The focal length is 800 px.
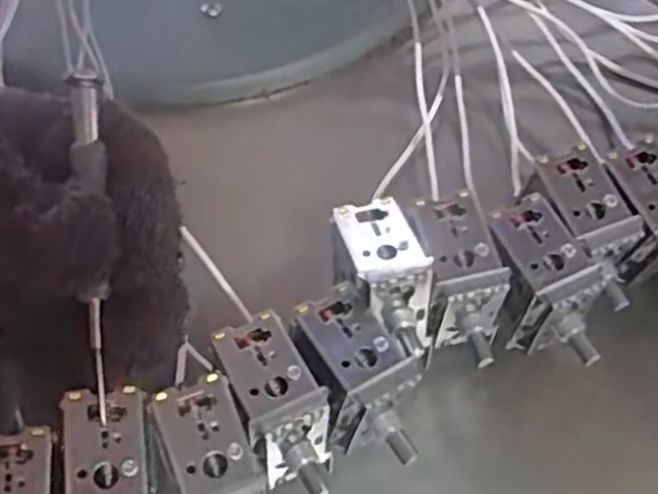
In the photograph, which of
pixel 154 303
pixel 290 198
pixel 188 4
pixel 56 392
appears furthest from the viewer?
pixel 188 4

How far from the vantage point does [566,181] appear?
0.869 feet

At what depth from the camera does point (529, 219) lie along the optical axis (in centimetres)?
25.7

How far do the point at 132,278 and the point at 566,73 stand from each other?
0.24 m

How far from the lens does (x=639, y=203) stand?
261mm

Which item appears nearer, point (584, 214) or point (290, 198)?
point (584, 214)

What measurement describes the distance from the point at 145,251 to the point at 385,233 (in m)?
0.08

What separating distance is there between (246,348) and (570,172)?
123 mm

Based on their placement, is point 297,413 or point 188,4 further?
point 188,4

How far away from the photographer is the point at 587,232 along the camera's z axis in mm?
255

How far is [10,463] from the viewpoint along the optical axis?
0.716 feet

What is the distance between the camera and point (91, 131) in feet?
0.75

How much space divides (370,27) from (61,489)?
0.24m

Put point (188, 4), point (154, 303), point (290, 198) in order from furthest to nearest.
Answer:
1. point (188, 4)
2. point (290, 198)
3. point (154, 303)

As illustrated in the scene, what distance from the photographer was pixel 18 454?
220mm

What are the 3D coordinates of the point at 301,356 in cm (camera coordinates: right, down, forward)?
(-0.8, 3.2, 23.4)

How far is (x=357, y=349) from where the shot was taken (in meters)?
0.23

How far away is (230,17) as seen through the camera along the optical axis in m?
0.37

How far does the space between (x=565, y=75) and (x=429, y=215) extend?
0.481 feet

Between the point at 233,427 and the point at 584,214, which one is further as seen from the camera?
the point at 584,214

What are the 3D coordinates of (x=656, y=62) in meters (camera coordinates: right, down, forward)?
(0.151, -0.085, 0.364)

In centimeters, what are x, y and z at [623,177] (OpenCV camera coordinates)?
(9.9, -2.3, 26.5)

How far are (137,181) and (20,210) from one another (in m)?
0.03
